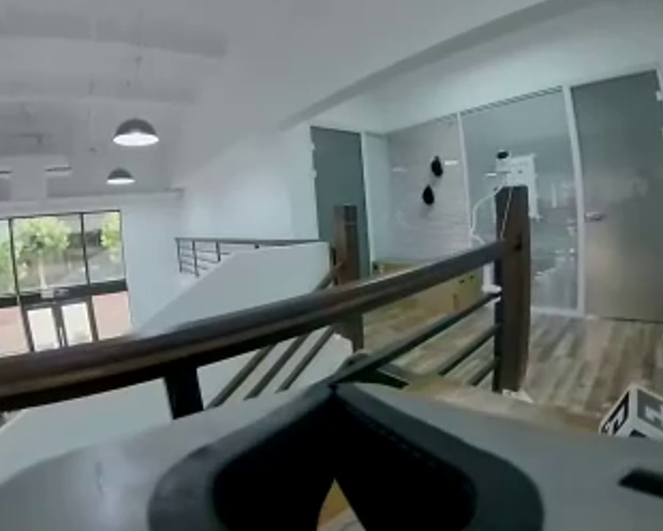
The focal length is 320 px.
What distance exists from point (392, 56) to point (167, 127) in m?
5.519

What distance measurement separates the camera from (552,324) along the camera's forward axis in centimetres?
309.3

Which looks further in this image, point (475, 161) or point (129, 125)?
point (475, 161)

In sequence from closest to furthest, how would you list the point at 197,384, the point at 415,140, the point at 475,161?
the point at 197,384 → the point at 475,161 → the point at 415,140

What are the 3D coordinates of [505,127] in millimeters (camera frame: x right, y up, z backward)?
(2109, 1623, -3392)

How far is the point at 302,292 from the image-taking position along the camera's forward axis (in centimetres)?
264.1

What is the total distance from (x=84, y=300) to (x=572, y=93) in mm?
9429

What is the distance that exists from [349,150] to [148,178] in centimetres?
443.1

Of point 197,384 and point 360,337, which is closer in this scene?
point 197,384

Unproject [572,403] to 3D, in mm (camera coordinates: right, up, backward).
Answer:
(1533, -922, -1750)

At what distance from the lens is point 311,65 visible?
2617mm

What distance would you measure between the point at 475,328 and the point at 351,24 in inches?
128.13

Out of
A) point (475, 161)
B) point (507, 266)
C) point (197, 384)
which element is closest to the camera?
point (197, 384)

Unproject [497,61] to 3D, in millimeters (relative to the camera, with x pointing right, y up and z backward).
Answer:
(2022, 2426, -3190)

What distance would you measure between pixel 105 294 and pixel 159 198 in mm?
2632

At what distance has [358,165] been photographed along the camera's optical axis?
4.538 meters

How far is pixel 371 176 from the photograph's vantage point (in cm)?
470.2

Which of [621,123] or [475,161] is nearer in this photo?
[621,123]

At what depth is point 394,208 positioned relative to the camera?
4.899 metres

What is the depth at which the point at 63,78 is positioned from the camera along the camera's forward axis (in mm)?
3639

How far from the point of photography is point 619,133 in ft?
8.155

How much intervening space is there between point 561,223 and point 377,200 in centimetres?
256.6

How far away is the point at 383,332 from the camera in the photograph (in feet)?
11.852
